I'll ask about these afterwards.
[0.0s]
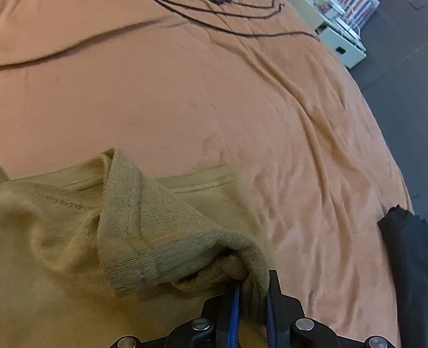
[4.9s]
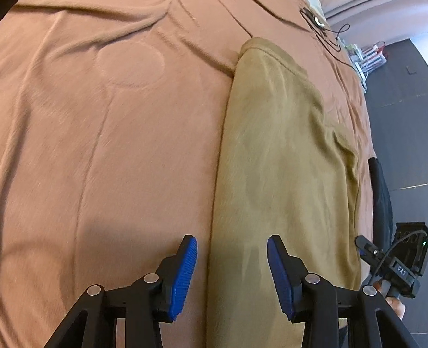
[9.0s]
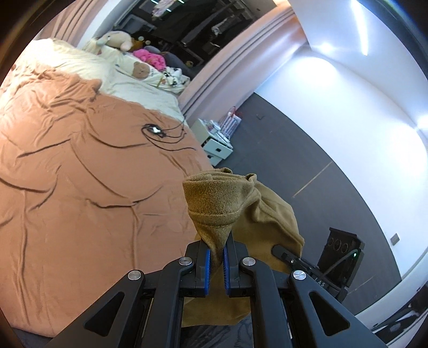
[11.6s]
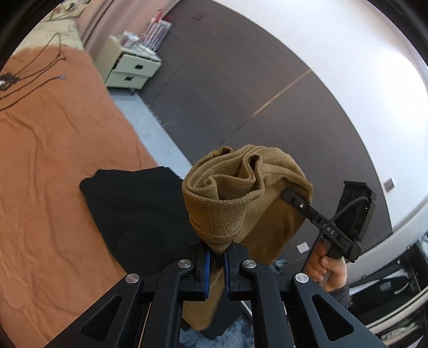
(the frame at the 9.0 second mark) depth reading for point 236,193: 10 cm
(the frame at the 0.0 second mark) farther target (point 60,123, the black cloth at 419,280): The black cloth at 419,280
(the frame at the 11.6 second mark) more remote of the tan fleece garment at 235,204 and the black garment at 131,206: The black garment
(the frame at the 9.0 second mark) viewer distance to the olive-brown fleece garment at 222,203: 9 cm
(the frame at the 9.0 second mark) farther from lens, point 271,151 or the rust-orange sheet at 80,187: Point 271,151
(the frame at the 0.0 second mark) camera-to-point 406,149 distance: 93 cm
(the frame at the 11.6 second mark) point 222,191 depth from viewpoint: 9 cm
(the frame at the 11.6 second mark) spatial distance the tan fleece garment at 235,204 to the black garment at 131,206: 27 cm
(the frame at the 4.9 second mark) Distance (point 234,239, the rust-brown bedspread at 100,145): 10 cm
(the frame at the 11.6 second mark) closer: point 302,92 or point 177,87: Point 302,92
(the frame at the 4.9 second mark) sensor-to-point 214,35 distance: 18 cm
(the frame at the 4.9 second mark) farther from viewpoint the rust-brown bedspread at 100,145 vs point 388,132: Point 388,132
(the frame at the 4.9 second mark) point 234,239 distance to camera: 13 cm
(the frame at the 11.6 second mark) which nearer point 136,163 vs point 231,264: Point 231,264
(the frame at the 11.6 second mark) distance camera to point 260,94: 94 cm
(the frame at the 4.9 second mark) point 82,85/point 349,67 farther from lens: Point 349,67
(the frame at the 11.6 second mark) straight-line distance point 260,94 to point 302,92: 26 cm
